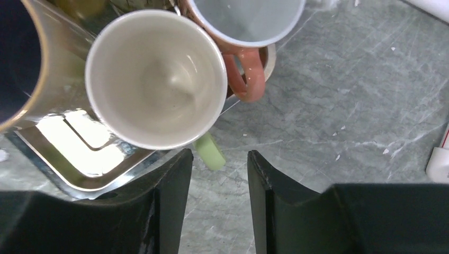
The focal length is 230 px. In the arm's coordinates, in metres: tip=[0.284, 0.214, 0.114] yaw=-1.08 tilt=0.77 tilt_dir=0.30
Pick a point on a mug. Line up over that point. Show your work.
Mug: at (247, 24)
Spot straight below the gripper: (216, 149)
Error right in the image: about 0.030 m
Error up in the image: about 0.096 m
Image right, in the arm's axes = (cos(yaw), sin(yaw)) = (cos(-1.08), sin(-1.08)) = (0.471, -0.882)
Image up, in the arm's axes = (-sin(yaw), cos(yaw)) = (0.882, 0.471)
Move = error right * image right + error up * image up = 0.030 * (0.471, -0.882) + 0.096 * (0.882, 0.471) = (0.099, 0.019) m
Goal = tip + move = (0.284, 0.214) + (0.099, 0.019) = (0.383, 0.233) m
Length of the move = sqrt(0.099^2 + 0.019^2) = 0.101 m
Lined up to begin with (within 0.02 m)? 0.101 >= 0.02, so no
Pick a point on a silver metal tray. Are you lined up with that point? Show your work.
Silver metal tray: at (89, 162)
Spot straight below the gripper: (216, 149)
Error right in the image: about -0.118 m
Error up in the image: about -0.028 m
Image right, in the arm's axes = (cos(yaw), sin(yaw)) = (cos(-1.08), sin(-1.08)) = (0.471, -0.882)
Image up, in the arm's axes = (-sin(yaw), cos(yaw)) = (0.882, 0.471)
Move = error right * image right + error up * image up = -0.118 * (0.471, -0.882) + (-0.028) * (0.882, 0.471) = (-0.080, 0.091) m
Goal = tip + move = (0.284, 0.214) + (-0.080, 0.091) = (0.204, 0.305) m
Length of the move = sqrt((-0.080)^2 + 0.091^2) = 0.121 m
Lined up (within 0.02 m)? 0.121 >= 0.02, so no
